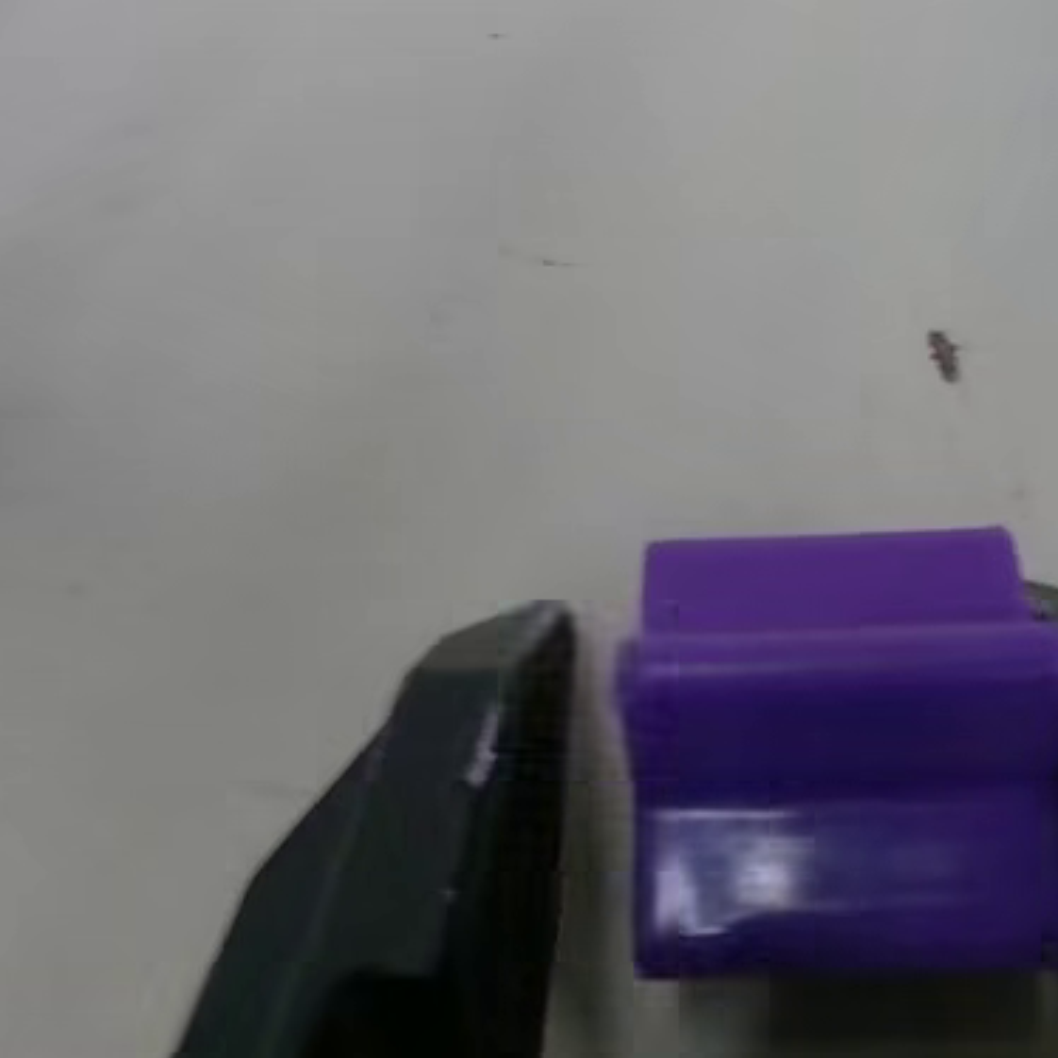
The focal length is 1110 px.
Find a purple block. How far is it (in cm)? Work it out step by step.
Position in the image: (847, 739)
Edge pixels: (845, 535), (854, 971)
Apparent size = √((854 - 845)² + (971 - 535)²) = 436 px
Real size ≈ 3.1 cm
Distance = focal length × real size / apparent size = 1110 × 3.1 / 436 = 7.9 cm
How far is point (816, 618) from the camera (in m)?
0.08
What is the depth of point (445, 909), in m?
0.06
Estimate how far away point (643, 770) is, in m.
0.08
